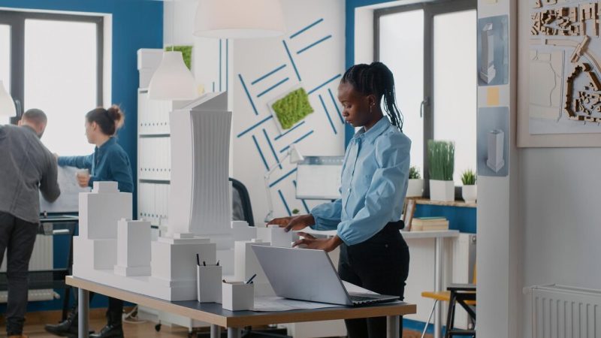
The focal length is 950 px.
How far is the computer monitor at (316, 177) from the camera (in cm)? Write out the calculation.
Edges: (296, 177), (340, 177)
True size ~ 30.4 cm
Size in pixels = 340 - 296 = 44 px
Distance = focal length * true size / size in pixels = 950 * 30.4 / 44 = 656.4 cm
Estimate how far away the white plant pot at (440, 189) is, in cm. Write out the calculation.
Edges: (429, 190), (454, 190)
True size ~ 16.7 cm
Size in pixels = 454 - 429 = 25 px
Distance = focal length * true size / size in pixels = 950 * 16.7 / 25 = 634.6 cm
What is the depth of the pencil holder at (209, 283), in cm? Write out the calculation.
Edges: (209, 264), (209, 302)
True size ~ 10.9 cm
Size in pixels = 302 - 264 = 38 px
Distance = focal length * true size / size in pixels = 950 * 10.9 / 38 = 272.5 cm
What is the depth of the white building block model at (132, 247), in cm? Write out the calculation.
Edges: (136, 220), (131, 276)
True size ~ 18.1 cm
Size in pixels = sqrt((136 - 131)**2 + (276 - 220)**2) = 56 px
Distance = focal length * true size / size in pixels = 950 * 18.1 / 56 = 307.1 cm
